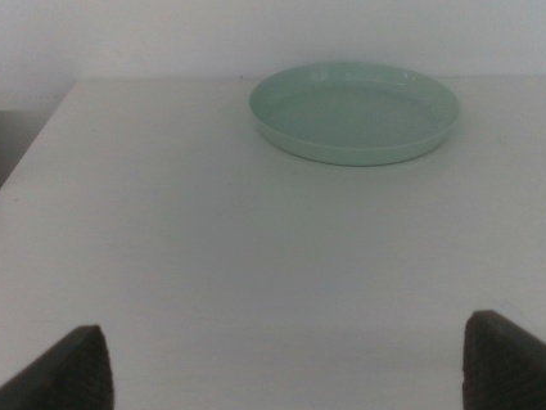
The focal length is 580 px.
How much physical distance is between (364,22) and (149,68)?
0.754 ft

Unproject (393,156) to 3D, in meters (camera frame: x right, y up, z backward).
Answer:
(0.096, 0.039, -0.462)

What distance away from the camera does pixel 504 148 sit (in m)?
0.488

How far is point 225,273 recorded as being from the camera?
0.358 m

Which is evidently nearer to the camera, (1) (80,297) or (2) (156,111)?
(1) (80,297)

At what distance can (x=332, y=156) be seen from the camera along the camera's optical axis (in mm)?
464

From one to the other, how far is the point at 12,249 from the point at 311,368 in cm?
21.6

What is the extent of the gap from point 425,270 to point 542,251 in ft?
0.260

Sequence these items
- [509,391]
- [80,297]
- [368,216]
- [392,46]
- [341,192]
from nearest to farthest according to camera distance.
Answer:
1. [509,391]
2. [80,297]
3. [368,216]
4. [341,192]
5. [392,46]

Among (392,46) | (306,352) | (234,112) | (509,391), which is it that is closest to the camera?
(509,391)

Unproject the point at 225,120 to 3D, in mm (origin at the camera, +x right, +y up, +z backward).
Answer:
(-45, 80, -548)

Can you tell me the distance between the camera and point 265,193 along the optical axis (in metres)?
0.436

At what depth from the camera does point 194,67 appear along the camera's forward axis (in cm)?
62.3

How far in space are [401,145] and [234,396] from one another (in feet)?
0.838

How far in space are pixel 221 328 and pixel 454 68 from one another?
0.424m

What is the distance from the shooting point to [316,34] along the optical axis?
600 mm

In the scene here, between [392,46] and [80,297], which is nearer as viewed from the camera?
[80,297]

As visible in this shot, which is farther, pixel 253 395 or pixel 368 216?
pixel 368 216

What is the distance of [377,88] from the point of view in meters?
0.588

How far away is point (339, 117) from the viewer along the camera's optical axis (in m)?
0.538

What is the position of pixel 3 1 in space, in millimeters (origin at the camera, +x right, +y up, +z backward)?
(-271, 204, -593)

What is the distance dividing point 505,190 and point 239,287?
0.219 m

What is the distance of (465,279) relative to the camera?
1.141 ft
